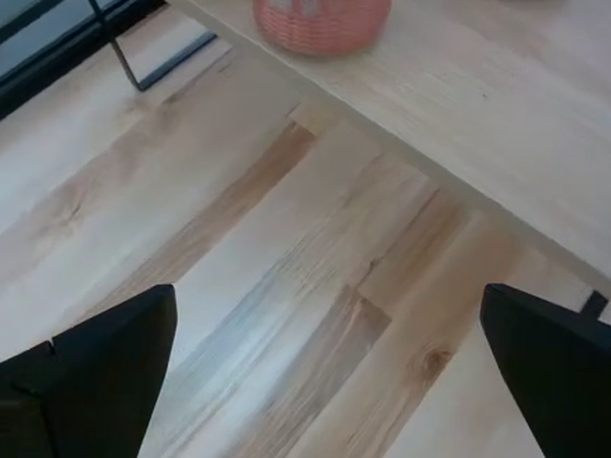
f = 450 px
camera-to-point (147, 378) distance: 0.088 metres
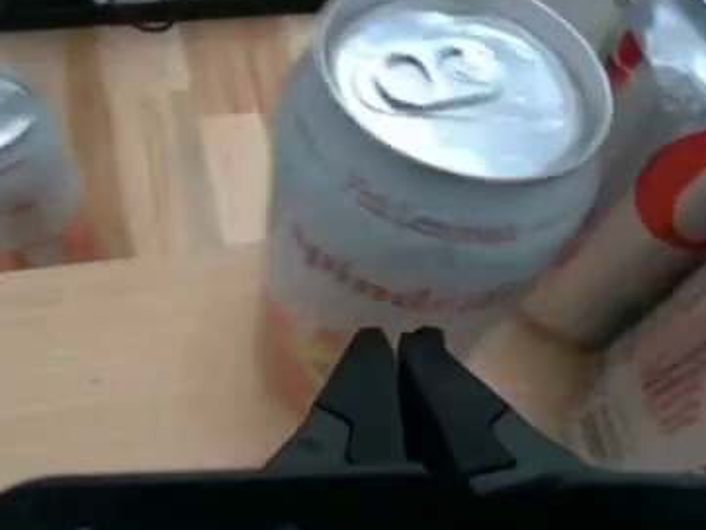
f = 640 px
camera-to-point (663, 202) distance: 0.160 metres
